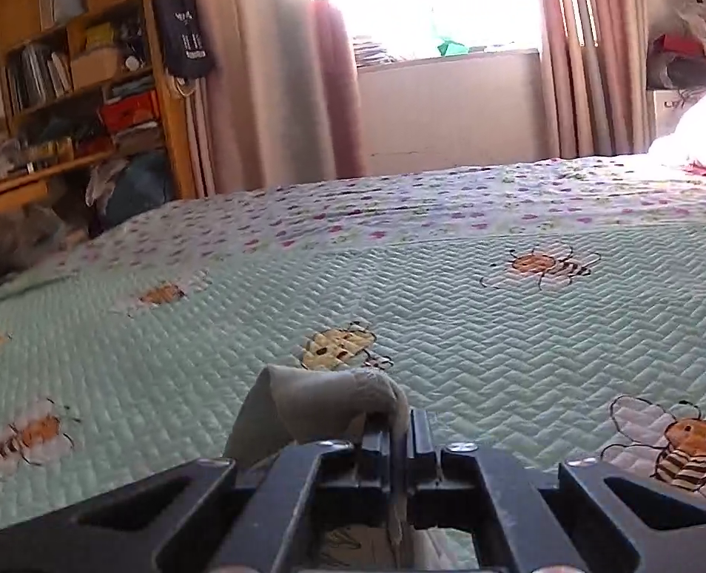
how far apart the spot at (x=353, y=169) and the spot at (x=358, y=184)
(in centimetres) Approximately 90.3 centimetres.
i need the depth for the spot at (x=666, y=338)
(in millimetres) Its depth is about 453 millimetres.
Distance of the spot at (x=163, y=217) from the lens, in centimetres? Close to 153.0 centimetres.
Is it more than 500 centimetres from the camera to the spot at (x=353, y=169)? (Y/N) N.
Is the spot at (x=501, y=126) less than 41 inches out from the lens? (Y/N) N.
